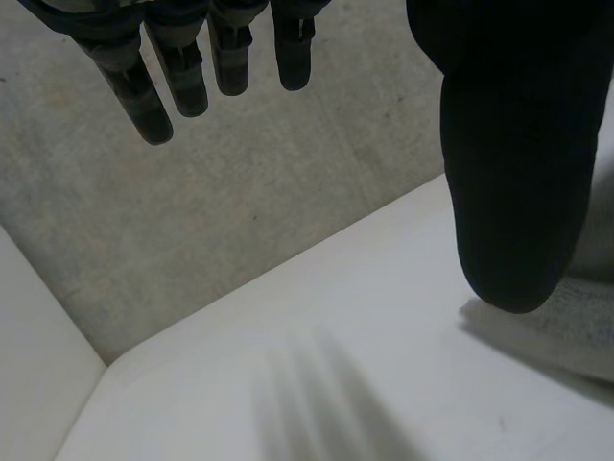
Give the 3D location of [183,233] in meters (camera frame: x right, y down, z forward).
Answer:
(-0.219, 0.000, 0.665)

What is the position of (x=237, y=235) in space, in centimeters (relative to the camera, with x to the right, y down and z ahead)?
(-12.8, 0.4, 68.6)

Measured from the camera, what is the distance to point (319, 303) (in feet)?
1.673

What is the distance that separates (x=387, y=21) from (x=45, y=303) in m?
0.752

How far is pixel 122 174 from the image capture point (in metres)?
0.627

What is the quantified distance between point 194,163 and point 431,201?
1.352ft

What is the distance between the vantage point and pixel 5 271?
0.543m

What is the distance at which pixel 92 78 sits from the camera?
0.593 metres

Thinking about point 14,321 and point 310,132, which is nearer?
point 14,321

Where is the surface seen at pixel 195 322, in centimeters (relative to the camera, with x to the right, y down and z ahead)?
(-19.2, 15.1, 64.2)

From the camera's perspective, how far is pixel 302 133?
68.0 cm

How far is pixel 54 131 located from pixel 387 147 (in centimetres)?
56.9

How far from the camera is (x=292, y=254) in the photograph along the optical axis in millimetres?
711

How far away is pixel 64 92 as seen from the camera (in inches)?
23.15

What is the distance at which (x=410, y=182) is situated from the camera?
74.1 cm

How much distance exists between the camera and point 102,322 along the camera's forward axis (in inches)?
25.98

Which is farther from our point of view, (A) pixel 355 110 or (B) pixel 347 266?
(A) pixel 355 110

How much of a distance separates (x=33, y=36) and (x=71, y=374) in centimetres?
51.4

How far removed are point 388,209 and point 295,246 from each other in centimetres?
18.7

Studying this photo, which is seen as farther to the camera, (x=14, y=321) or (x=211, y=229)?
(x=211, y=229)

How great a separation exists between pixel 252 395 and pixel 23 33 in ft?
2.045
